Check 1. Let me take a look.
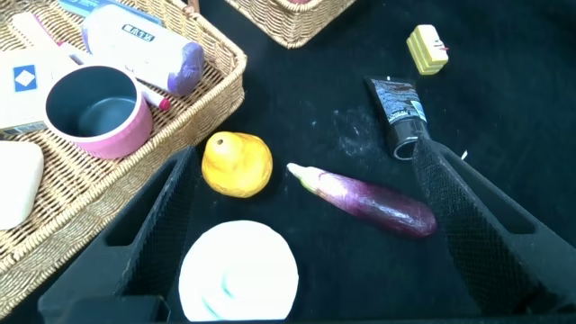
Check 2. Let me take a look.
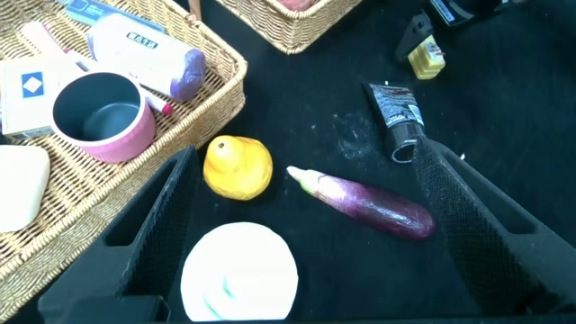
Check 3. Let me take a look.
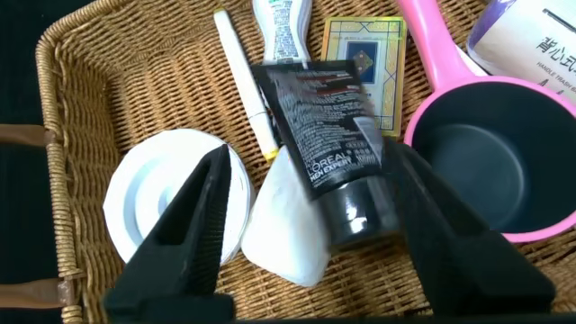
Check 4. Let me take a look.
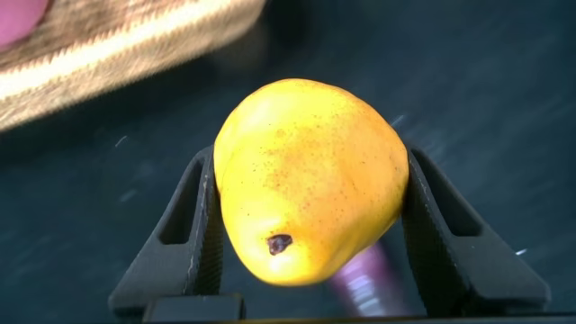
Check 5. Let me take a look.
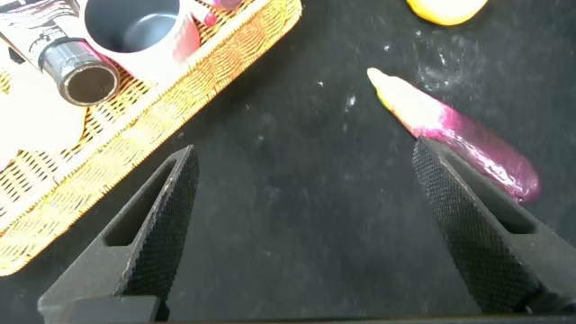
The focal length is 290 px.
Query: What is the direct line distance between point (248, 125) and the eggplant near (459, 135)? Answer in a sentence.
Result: Point (248, 125) and the eggplant near (459, 135) sit about 7.3 inches from each other.
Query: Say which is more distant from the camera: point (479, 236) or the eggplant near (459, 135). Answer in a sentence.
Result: Of point (479, 236) and the eggplant near (459, 135), the one sitting further away is the eggplant near (459, 135).
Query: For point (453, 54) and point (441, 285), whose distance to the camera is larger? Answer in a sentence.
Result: Of the two, point (453, 54) and point (441, 285), the farther is point (453, 54).
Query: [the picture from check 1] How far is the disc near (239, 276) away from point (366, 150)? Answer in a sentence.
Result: The vector from the disc near (239, 276) to point (366, 150) has a length of 8.3 inches.
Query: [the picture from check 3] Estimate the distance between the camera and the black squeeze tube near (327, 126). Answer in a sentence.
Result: The black squeeze tube near (327, 126) is at a depth of 6.5 inches.
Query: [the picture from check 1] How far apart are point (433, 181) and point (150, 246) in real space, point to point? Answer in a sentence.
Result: distance from point (433, 181) to point (150, 246) is roughly 3.8 inches
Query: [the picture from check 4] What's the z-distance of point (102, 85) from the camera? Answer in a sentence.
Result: The distance between the lens and point (102, 85) is 6.4 inches.
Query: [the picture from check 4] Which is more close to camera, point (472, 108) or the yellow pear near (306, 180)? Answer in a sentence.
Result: Measured from the camera, the closer of point (472, 108) and the yellow pear near (306, 180) is the yellow pear near (306, 180).
